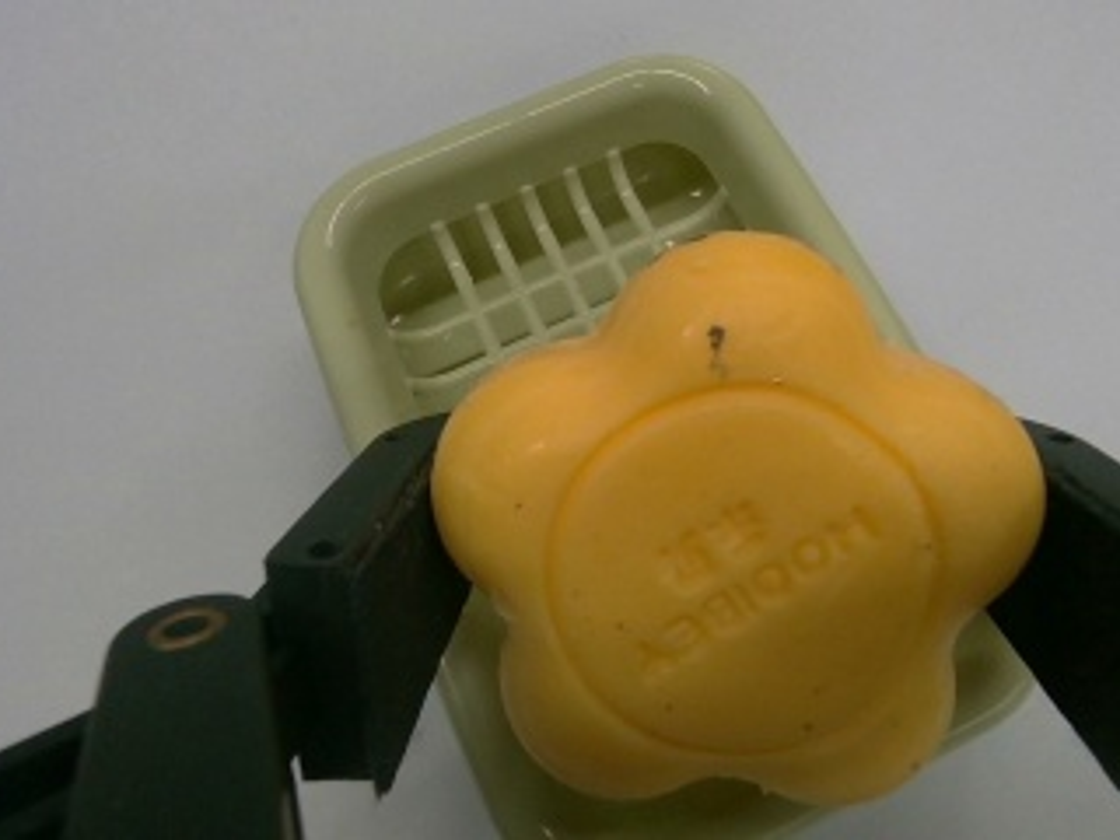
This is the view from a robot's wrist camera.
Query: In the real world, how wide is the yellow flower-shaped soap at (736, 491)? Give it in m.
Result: 0.056 meters
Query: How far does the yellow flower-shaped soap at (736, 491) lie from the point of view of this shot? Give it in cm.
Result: 6.6 centimeters
